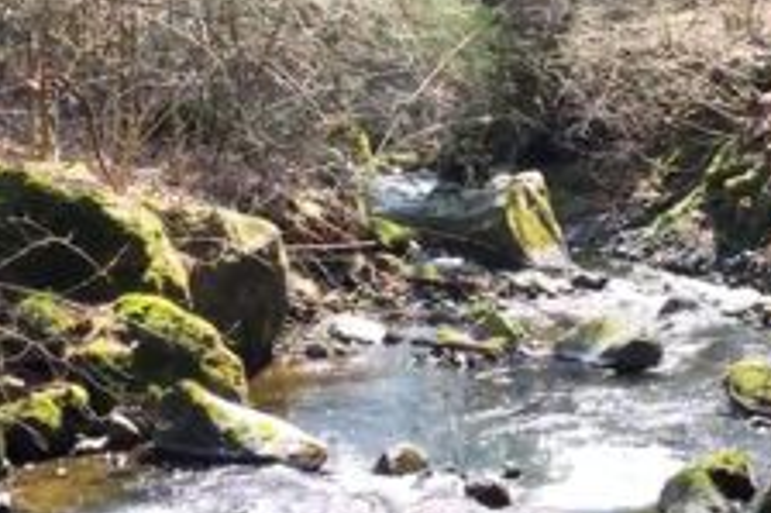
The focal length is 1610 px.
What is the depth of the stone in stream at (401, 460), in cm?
832.0
